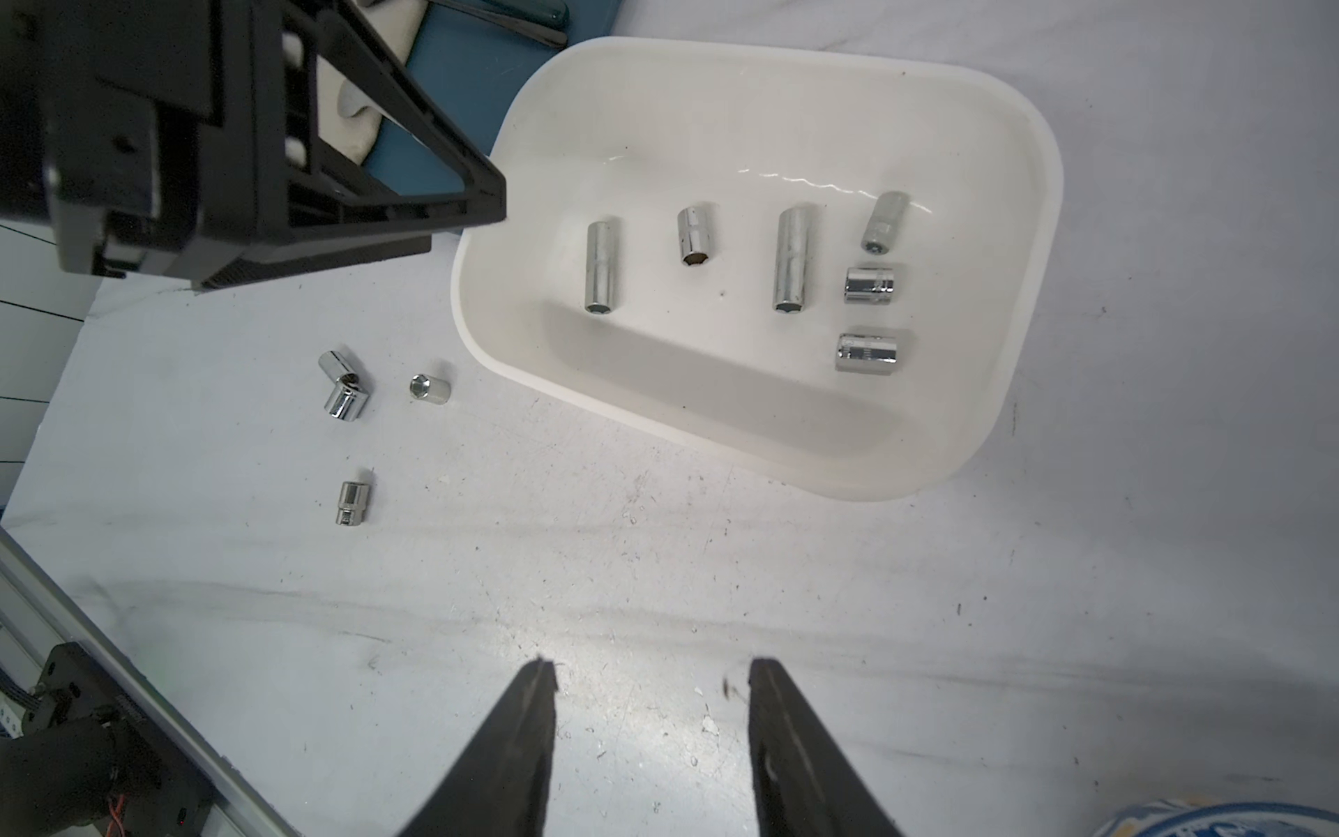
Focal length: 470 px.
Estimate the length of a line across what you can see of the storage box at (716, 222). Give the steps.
Physical span ≈ 24.9 cm
Endpoints: (493, 148), (1029, 327)
Span in pixels = √((1029 - 493)² + (327 - 148)²) = 565 px
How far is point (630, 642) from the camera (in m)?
0.251
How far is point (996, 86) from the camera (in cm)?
17.8
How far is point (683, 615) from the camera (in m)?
0.246
